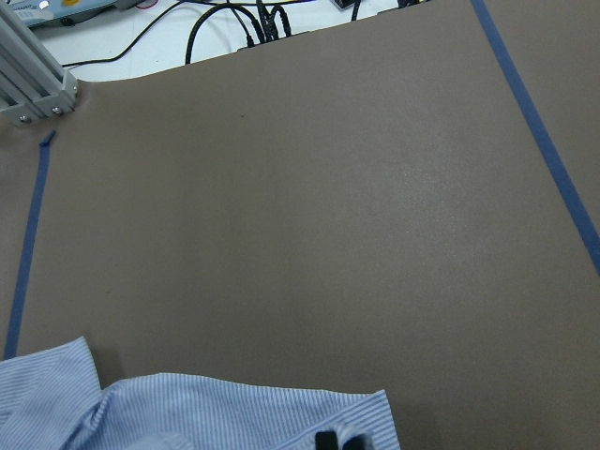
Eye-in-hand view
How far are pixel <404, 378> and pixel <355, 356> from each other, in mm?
Approx. 30 millimeters.
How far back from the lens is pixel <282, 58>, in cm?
Approx. 39.0 centimeters.
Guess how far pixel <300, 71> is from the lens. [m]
Approx. 0.378 meters.
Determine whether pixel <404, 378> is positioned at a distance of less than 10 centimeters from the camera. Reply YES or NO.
NO.
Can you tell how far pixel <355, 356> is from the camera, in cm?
Approx. 26.2 centimeters.
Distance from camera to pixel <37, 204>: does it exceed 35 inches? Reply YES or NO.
NO.
